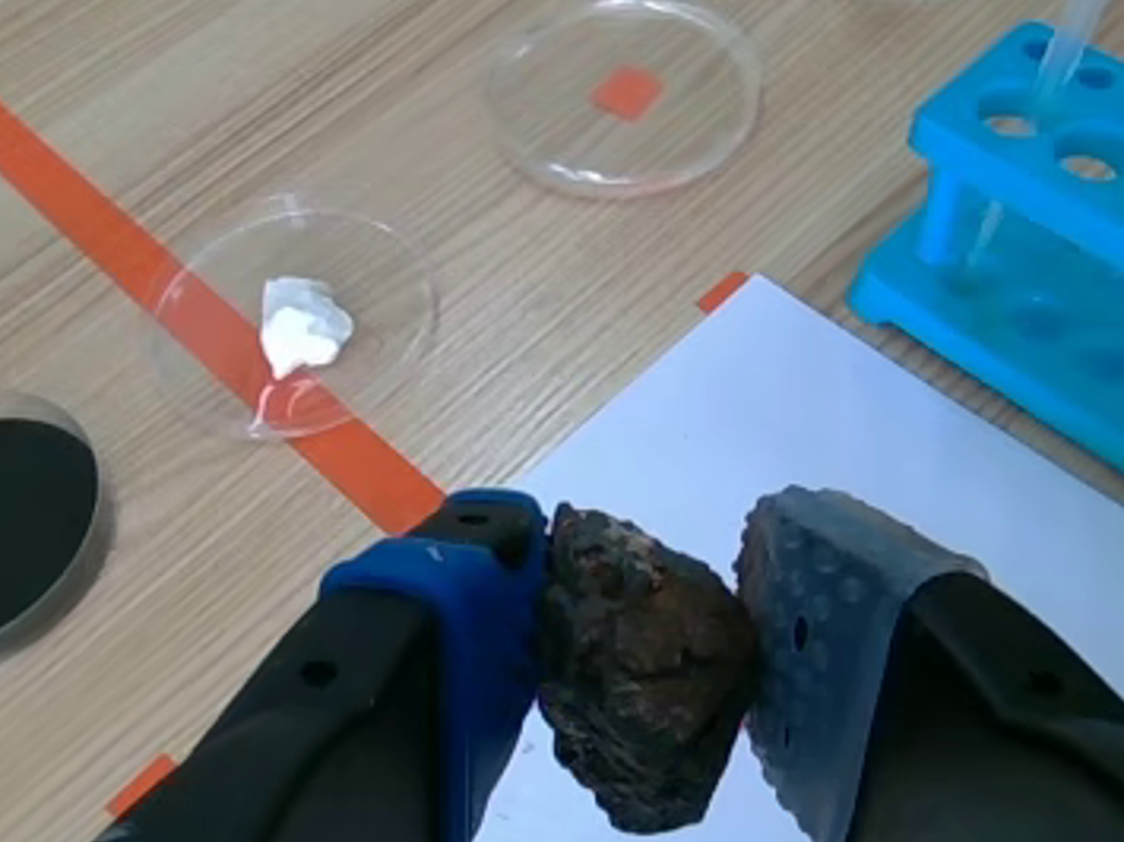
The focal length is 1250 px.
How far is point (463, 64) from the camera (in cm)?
44.0
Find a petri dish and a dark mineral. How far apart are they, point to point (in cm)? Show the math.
Petri dish: pixel (631, 96), depth ≈ 42.2 cm
Dark mineral: pixel (644, 697), depth ≈ 13.6 cm
Gap in the image plane ≈ 17.1 cm
Depth gap = 42.2 − 13.6 = 28.6 cm
Distance = √(gap in the image plane² + depth gap²) = √(17.1² + 28.6²) = 33.3 cm
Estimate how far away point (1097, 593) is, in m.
0.314
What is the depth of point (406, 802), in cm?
11.1
